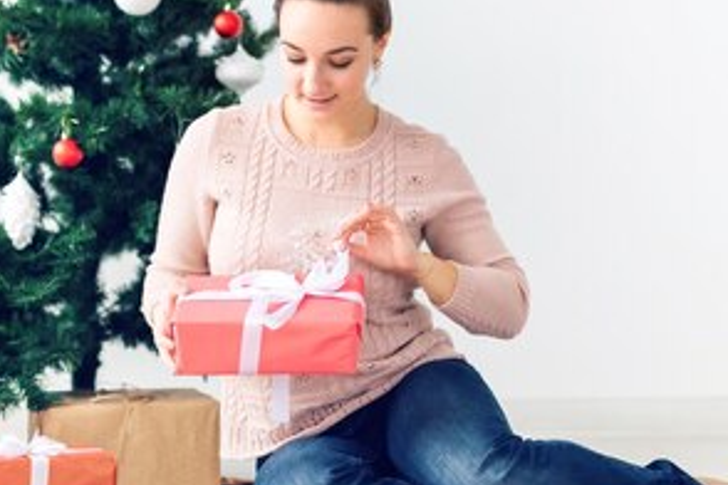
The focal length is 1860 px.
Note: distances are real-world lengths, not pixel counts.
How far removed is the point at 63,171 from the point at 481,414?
2.79 ft

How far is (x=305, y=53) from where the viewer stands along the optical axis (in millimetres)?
2490

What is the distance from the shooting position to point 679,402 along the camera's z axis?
3748 millimetres

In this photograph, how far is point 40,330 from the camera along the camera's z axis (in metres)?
2.92

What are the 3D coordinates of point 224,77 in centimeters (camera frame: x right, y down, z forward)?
(-22, -26, 296)

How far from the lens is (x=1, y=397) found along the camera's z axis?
2862 mm

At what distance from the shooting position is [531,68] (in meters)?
3.71

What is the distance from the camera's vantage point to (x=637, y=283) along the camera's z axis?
3754mm

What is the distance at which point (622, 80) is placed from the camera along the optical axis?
147 inches

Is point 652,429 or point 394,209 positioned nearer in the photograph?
point 394,209

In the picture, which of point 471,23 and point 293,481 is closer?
point 293,481

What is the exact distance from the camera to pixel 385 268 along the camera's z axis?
252cm

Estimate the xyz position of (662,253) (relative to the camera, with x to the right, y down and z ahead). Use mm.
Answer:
(598, 22, 3761)

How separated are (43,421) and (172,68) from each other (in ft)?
1.98

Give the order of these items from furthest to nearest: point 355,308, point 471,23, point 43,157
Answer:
point 471,23 → point 43,157 → point 355,308

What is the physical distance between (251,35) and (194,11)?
11 centimetres

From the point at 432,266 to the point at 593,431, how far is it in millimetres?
1353

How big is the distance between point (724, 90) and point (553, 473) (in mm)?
1593

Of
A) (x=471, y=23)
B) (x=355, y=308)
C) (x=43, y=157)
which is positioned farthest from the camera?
(x=471, y=23)

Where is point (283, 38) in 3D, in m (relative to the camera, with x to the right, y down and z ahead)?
(-0.11, -0.28, 2.50)

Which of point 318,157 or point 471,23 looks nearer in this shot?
point 318,157

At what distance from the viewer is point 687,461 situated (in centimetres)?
348

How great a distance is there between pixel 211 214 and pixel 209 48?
96 cm
